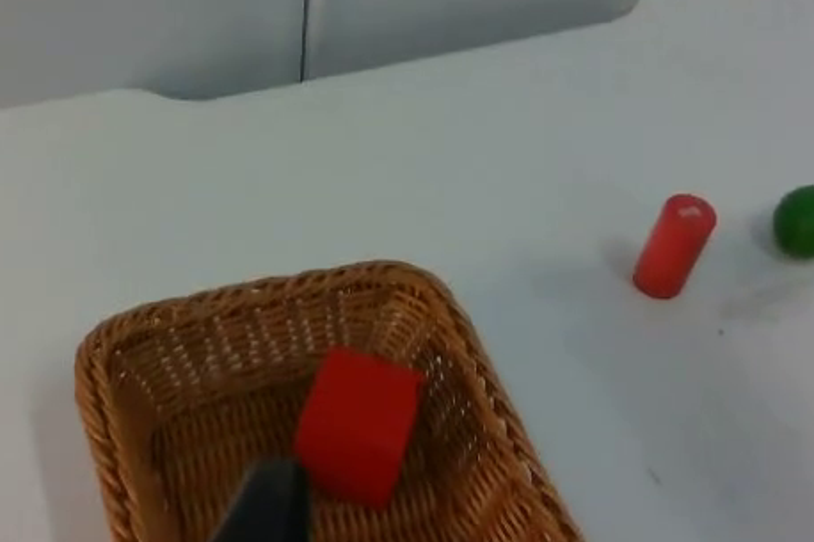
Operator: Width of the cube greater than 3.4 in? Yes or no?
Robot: no
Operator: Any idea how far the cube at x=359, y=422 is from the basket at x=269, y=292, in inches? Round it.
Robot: ~3 in
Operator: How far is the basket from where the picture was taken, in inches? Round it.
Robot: ~21 in
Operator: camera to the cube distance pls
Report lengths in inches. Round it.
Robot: ~19 in
